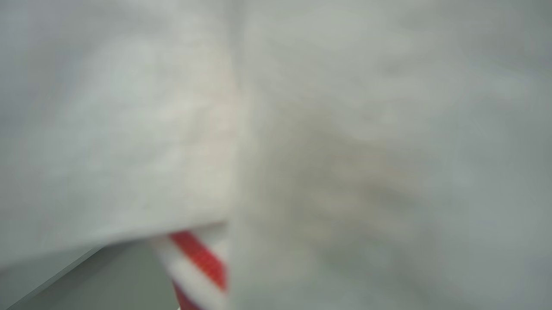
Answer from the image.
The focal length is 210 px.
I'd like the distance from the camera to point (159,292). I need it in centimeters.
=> Approx. 51.3 cm
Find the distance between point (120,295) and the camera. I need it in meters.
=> Approx. 0.504 m
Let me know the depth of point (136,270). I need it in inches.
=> Approx. 21.8 in
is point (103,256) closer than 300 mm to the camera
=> No
